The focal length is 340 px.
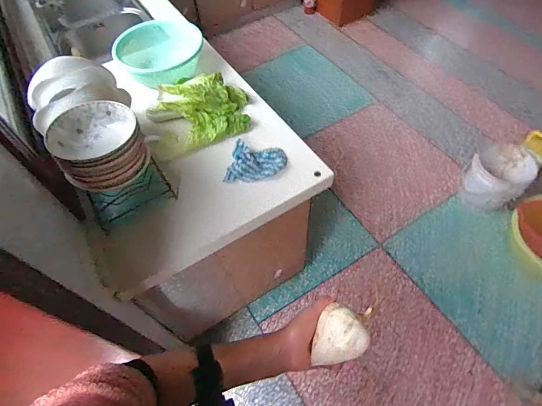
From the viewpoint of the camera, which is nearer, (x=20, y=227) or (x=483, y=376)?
(x=20, y=227)

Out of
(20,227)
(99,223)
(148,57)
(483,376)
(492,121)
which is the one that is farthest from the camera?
(492,121)

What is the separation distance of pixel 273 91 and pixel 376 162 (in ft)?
2.804

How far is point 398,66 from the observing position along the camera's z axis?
234.8cm

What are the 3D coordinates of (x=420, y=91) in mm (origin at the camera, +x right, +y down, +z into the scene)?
(1001, -751, 2274)

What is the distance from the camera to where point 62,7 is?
1.394m

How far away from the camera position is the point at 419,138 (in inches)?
80.54

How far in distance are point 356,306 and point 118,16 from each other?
5.140ft

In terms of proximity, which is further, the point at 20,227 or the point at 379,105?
the point at 379,105

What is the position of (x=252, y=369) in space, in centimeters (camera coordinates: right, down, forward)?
(-2.7, 24.1, 49.0)

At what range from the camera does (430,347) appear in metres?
1.395

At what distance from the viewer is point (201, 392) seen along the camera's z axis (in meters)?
0.453

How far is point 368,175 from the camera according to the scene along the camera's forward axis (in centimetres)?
187.9

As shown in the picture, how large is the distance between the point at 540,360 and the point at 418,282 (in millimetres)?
502

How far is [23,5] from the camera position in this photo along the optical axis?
147.5cm

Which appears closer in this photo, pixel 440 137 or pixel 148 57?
pixel 148 57

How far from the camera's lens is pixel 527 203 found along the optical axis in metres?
1.645

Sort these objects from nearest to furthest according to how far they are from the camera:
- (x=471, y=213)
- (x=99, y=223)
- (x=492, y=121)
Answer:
(x=99, y=223)
(x=471, y=213)
(x=492, y=121)

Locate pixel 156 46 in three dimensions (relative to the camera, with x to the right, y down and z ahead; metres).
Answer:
(-0.414, -0.566, 1.224)

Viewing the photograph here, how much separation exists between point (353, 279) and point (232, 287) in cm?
56.2

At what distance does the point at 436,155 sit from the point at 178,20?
1539 mm

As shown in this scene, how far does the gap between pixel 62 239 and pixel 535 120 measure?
107.15 inches

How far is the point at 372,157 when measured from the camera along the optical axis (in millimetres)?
1962
